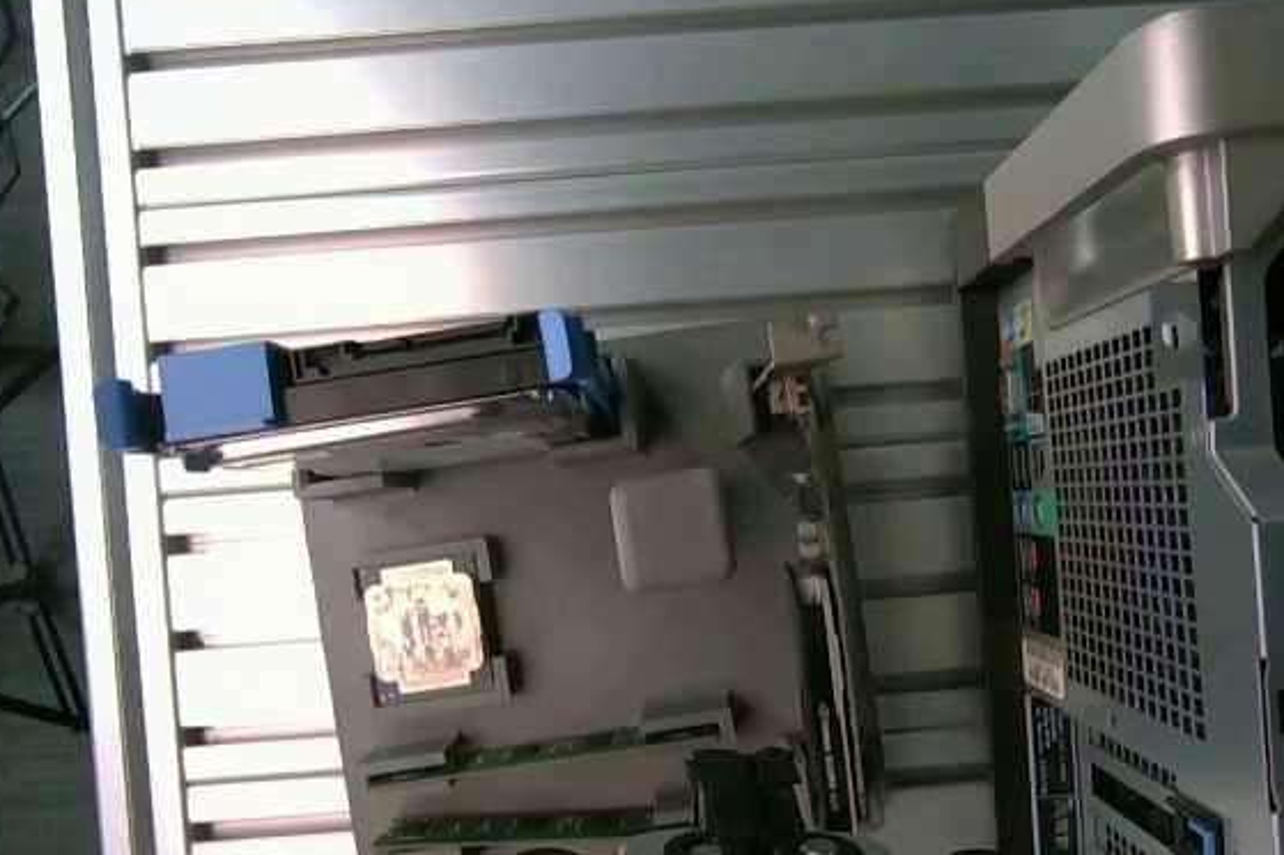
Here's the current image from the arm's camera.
The width across the square silver processor chip at (421, 612) works out to 4.4 cm.
